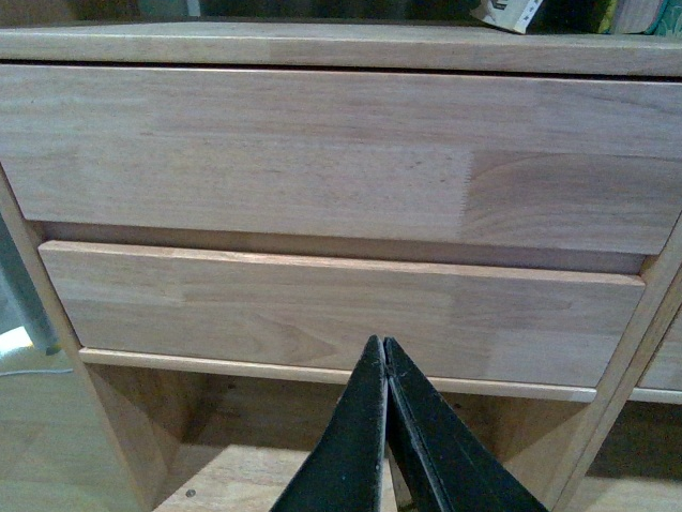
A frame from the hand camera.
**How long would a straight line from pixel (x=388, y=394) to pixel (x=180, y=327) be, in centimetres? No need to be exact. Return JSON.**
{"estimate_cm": 39}

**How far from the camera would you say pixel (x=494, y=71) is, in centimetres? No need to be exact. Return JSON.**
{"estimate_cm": 29}

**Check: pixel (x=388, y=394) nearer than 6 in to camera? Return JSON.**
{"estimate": true}

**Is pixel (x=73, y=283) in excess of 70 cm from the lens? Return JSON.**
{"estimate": false}

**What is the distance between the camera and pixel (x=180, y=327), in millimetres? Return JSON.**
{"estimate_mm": 430}

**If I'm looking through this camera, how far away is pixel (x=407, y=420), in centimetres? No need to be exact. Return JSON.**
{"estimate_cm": 7}

